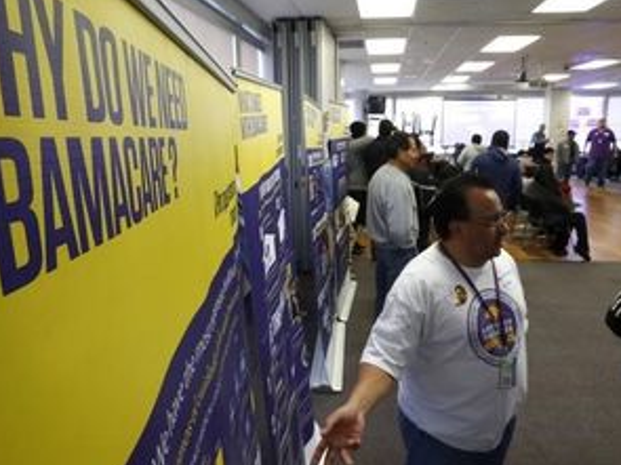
I need to know if the lanyard is closer than 1 m to the camera. Return a boolean.
Answer:
False
Length of the straight line joining the surface at (415, 318) and the white t-shirt near (453, 348)? Give it in m.
Answer:
About 0.14 m.
What's the z-distance of the surface at (411, 325) from the camera? Give it in m.
Answer:
About 1.60 m.
How far is it from the surface at (432, 293) over to the lanyard near (476, 291)? Give it in m.
Answer:
About 0.14 m.
If I'm looking through this camera, how far away is the white t-shirt? Give it in m.
Answer:
About 1.62 m.
Distance of the surface at (415, 318) from the lens? Give it in m.
Answer:
About 1.60 m.
I want to know how far the surface at (432, 293) is from the camera. Give it in m.
Answer:
About 1.61 m.
The surface at (411, 325) from the surface at (449, 310), distance? Give it in m.
Answer:
About 0.11 m.
